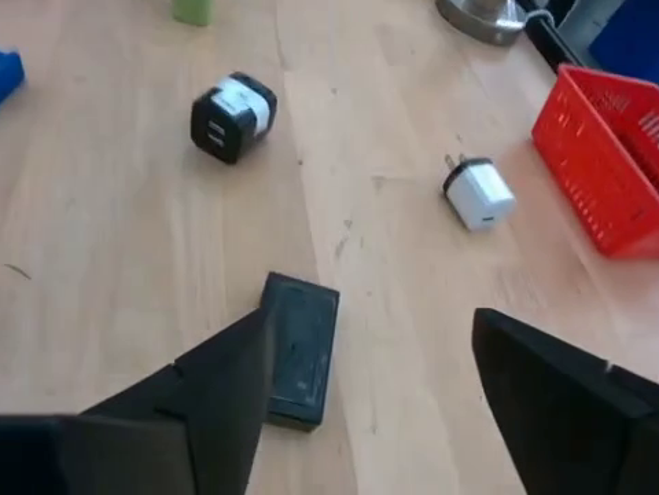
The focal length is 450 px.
Left or right: where is the white plug adapter relative to the jaws? Reply in plain English.
Should be right.
Please estimate how far the white plug adapter lies ahead of the gripper tips along its pointing axis. Reply in plain English.
16.5 cm in the pointing direction.
